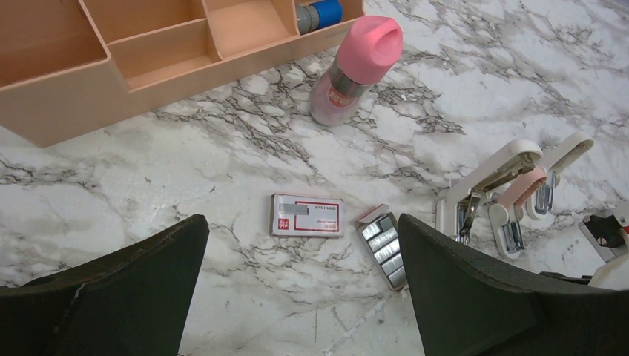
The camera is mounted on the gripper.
The gripper's remaining advance to be level with the stapler @ (577,144) is 181 millimeters.
Distance from the claw tips to the pink-capped bottle is estimated at 139 millimeters.
Compared with the jaws, the stapler @ (577,144) is off to the right.
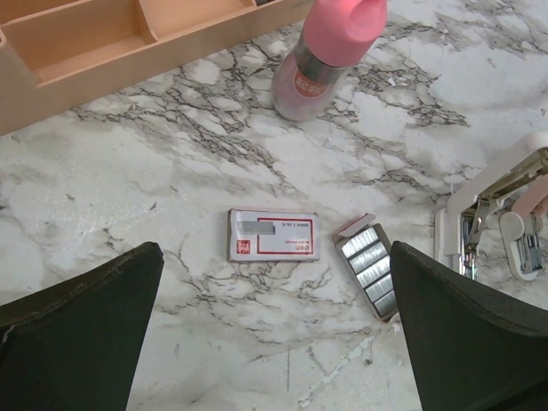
The gripper's remaining advance to be level with the pink-capped bottle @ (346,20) is 124 millimeters.
Distance from the claw tips to the peach desk organiser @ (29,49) is estimated at 223 millimeters.
Compared with the jaws, the pink-capped bottle is off to the right.
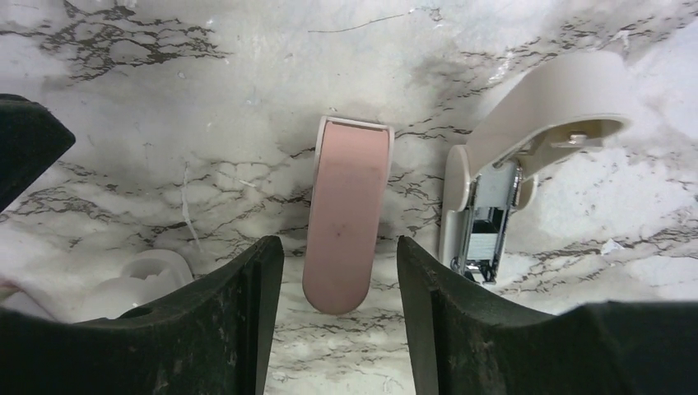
The gripper's remaining advance to be level with the pink stapler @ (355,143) is 6 millimeters.
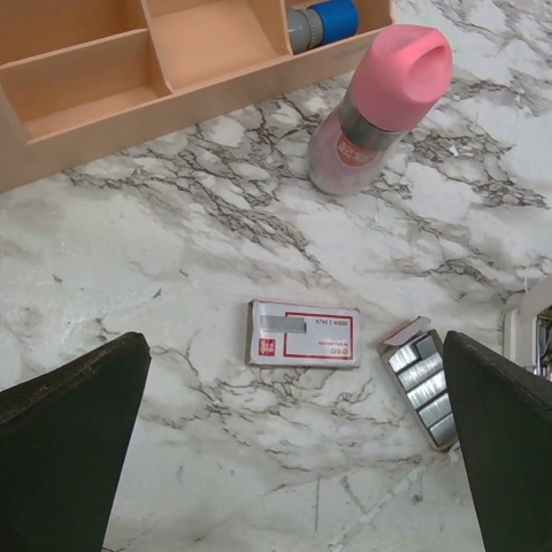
The gripper's remaining advance to be level with the pink-capped bottle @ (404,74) is 130 millimeters.
